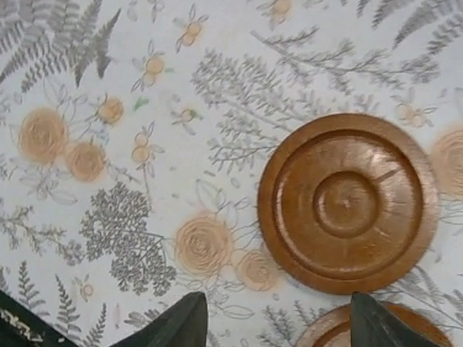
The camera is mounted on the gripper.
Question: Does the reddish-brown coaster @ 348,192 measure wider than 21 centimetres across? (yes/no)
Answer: no

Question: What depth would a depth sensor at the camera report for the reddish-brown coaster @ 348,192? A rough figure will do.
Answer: roughly 30 centimetres

